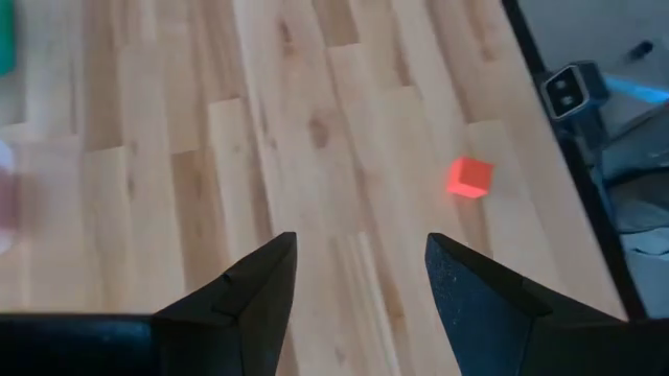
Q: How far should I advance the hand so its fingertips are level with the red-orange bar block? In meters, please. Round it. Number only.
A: 0.20
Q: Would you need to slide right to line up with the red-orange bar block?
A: Yes
